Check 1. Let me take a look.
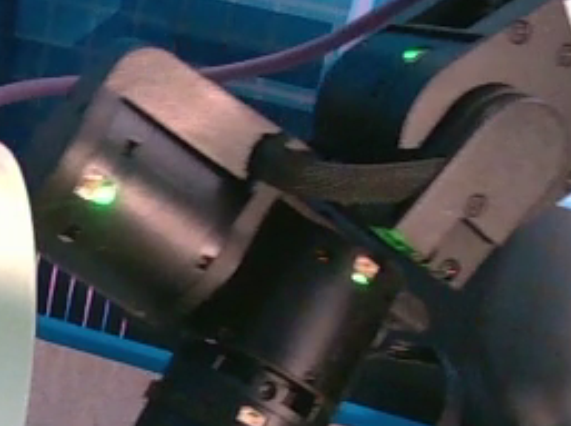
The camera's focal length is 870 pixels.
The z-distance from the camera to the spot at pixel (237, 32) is 722 mm.
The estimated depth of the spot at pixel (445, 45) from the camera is 266 mm.
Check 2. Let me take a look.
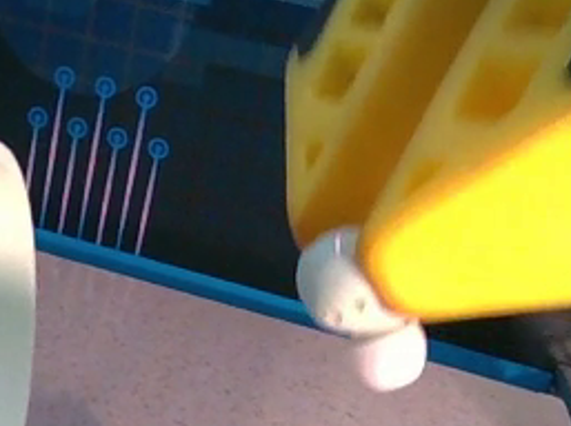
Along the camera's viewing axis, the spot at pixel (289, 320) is 724 mm out.
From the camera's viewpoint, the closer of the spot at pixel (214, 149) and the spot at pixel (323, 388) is the spot at pixel (323, 388).
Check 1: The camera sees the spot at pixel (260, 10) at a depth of 717 mm.
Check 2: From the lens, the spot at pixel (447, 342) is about 741 mm away.
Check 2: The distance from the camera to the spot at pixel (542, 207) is 112 mm.
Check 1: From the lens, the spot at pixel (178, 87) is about 241 mm away.
